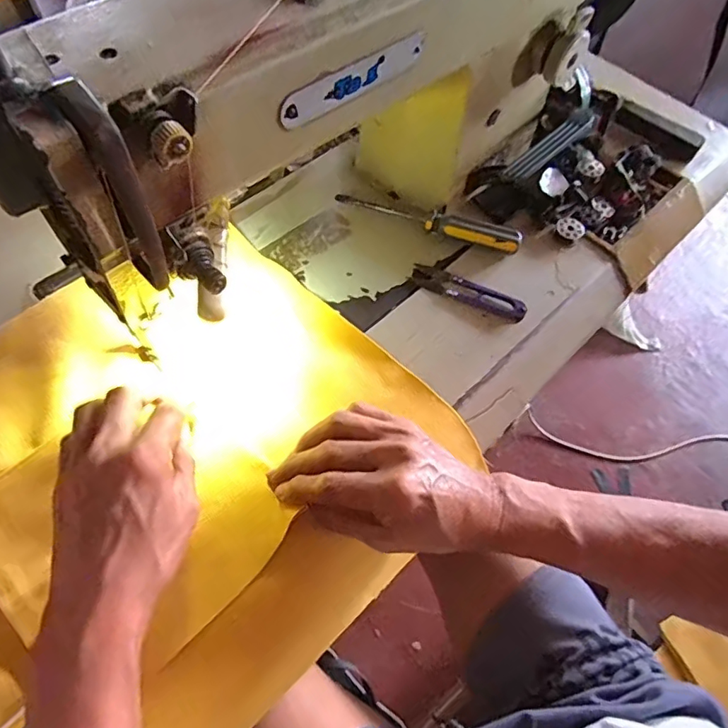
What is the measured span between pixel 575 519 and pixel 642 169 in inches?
14.58

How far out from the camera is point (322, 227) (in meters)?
0.477

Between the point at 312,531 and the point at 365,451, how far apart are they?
64 mm

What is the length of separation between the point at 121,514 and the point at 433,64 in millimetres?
441

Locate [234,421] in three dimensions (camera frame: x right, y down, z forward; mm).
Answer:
(-95, 42, 386)

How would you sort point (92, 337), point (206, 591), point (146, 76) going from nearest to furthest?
point (146, 76) < point (206, 591) < point (92, 337)

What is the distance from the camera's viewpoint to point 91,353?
396 millimetres

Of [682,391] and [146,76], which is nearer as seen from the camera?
[146,76]

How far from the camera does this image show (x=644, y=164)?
519 mm

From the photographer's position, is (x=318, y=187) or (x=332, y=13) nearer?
(x=332, y=13)

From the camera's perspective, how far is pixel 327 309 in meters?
0.423

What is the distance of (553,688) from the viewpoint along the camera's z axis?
45.6 cm

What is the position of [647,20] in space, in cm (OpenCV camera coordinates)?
(64.2, -77.9, 119.1)

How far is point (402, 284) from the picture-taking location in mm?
451

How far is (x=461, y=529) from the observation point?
0.319 metres

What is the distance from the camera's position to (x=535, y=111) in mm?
490

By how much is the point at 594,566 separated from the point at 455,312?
21.5cm

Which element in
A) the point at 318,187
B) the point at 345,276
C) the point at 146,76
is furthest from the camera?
the point at 318,187

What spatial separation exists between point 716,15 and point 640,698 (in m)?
1.253

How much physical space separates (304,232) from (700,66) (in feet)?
3.945

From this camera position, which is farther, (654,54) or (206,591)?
(654,54)

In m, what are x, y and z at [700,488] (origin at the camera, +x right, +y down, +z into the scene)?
(0.786, 0.290, 1.227)

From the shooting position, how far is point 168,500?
0.278 m
